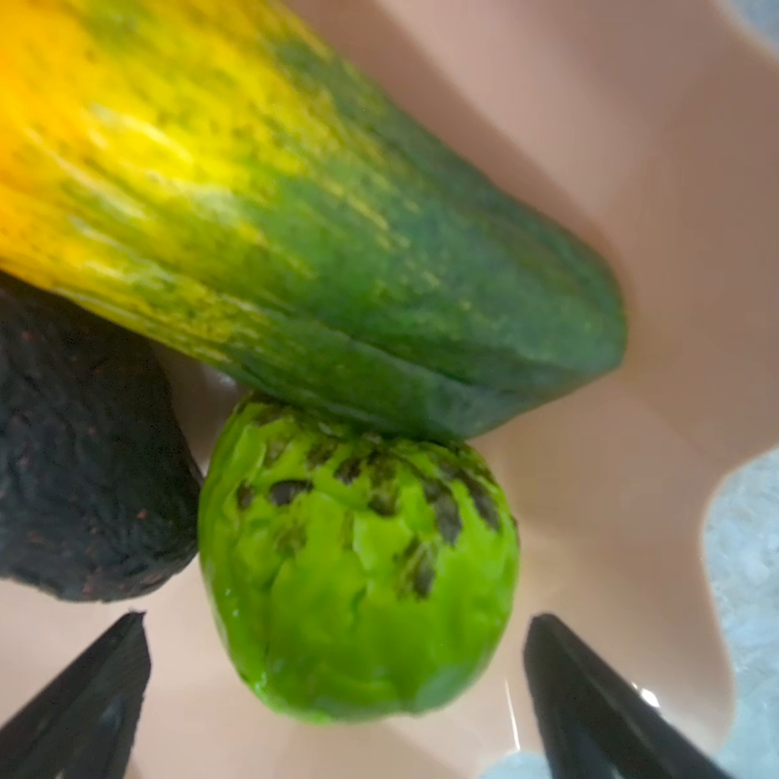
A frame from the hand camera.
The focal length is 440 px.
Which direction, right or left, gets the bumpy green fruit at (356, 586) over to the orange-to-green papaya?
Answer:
left
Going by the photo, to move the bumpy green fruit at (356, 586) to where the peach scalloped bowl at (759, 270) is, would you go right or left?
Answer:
right
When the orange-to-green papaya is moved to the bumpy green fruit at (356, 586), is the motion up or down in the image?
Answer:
down
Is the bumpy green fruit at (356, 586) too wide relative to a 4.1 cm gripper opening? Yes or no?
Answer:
Yes.
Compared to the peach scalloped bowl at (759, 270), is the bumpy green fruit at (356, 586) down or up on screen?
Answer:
down
